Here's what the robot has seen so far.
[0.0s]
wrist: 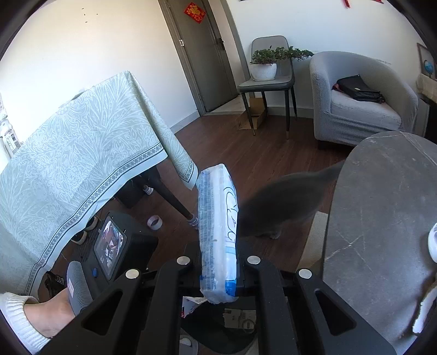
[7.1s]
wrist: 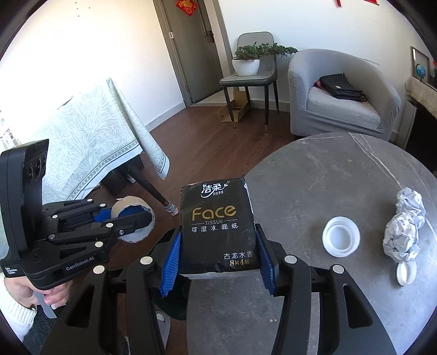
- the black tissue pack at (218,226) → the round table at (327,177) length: 6.5 in
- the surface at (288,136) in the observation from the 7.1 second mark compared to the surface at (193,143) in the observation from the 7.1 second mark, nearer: the surface at (288,136) in the observation from the 7.1 second mark
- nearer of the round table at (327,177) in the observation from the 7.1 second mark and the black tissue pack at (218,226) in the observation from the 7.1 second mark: the black tissue pack
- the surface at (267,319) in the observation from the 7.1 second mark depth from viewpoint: 3.8 in
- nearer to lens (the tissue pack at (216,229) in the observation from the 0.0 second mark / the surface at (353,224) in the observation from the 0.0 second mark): the tissue pack at (216,229) in the observation from the 0.0 second mark
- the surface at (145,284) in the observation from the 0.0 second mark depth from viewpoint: 2.5 in
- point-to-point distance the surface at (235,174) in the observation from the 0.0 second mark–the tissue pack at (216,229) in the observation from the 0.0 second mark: 37.7 in
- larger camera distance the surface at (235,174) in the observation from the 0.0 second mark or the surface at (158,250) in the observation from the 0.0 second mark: the surface at (235,174) in the observation from the 0.0 second mark
